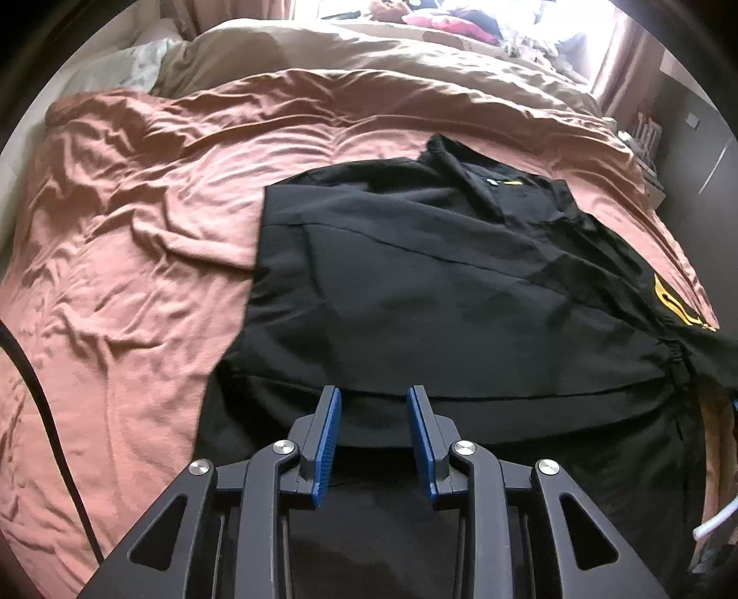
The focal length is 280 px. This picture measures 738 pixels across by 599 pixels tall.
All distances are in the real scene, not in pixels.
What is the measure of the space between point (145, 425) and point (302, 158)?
363 millimetres

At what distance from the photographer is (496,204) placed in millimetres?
283

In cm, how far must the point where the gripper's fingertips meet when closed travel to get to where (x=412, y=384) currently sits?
4.9

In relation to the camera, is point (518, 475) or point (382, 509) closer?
point (518, 475)

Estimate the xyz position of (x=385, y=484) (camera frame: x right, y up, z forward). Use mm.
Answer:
(9, -97, 143)

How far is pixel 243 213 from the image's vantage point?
273 mm

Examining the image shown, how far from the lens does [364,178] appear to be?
0.941 feet

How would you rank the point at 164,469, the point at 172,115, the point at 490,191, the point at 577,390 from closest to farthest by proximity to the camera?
the point at 164,469 < the point at 577,390 < the point at 490,191 < the point at 172,115

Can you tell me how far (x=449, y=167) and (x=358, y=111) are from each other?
25.6 cm

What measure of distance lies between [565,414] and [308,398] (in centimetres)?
18.3

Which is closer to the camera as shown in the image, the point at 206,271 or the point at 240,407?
the point at 240,407

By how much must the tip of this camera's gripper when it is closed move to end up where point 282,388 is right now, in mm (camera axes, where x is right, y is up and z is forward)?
(-53, -8, 29)

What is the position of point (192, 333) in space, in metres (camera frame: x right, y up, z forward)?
(-0.143, -0.014, 0.194)

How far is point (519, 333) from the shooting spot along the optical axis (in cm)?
19.7

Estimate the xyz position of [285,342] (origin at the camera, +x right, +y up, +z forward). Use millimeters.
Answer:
(-54, -17, 173)

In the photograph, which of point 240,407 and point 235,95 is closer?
point 240,407

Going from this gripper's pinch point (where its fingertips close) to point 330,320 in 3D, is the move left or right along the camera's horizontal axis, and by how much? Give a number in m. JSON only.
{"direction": "left", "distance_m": 0.026}

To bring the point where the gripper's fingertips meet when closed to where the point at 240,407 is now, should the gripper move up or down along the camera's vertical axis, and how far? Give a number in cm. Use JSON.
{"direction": "down", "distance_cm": 2.2}

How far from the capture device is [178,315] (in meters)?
0.201

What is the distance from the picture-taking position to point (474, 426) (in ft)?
0.520

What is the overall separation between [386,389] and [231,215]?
248mm

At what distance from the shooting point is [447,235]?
24.1 cm

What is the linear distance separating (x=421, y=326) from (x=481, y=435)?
83 millimetres

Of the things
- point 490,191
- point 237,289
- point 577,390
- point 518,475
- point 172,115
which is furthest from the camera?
point 172,115

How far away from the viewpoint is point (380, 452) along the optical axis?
0.152 m

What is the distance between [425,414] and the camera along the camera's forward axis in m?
0.092

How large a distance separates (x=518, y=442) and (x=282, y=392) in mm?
155
